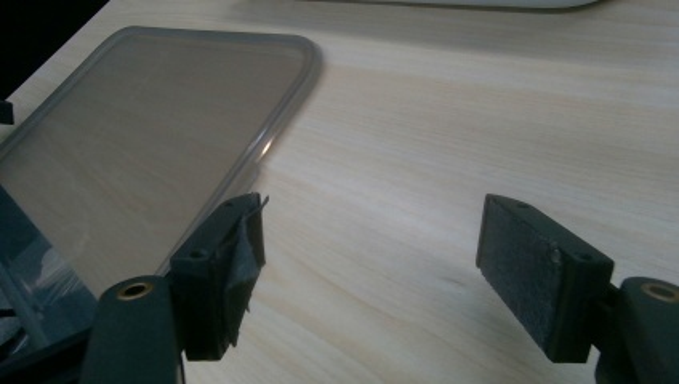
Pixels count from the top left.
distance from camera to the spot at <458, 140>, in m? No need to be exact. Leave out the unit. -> 0.16
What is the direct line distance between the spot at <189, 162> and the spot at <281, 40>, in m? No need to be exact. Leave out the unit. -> 0.11
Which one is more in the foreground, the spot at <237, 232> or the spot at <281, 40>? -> spot at <237, 232>
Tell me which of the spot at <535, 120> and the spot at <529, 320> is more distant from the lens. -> spot at <535, 120>
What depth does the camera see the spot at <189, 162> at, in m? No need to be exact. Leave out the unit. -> 0.23
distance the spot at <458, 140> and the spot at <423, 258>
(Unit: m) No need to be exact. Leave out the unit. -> 0.06
